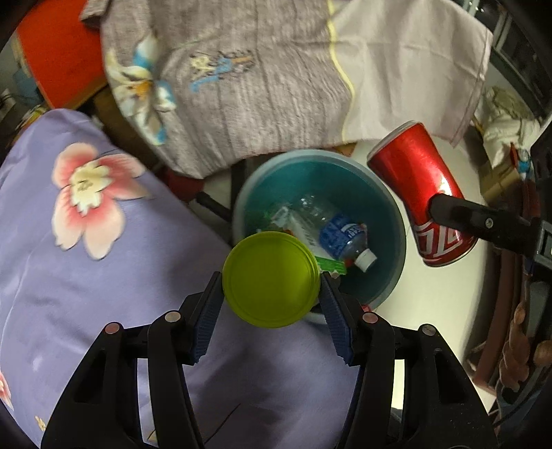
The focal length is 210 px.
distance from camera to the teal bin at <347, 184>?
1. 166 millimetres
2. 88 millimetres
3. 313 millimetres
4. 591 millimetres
3
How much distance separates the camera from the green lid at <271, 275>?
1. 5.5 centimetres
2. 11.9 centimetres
2
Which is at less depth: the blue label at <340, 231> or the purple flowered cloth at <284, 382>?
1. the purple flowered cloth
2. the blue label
1
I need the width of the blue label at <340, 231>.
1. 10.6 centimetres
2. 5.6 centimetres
2
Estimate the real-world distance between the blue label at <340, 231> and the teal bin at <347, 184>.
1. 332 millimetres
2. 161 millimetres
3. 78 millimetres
3
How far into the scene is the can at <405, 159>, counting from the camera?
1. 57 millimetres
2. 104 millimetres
2
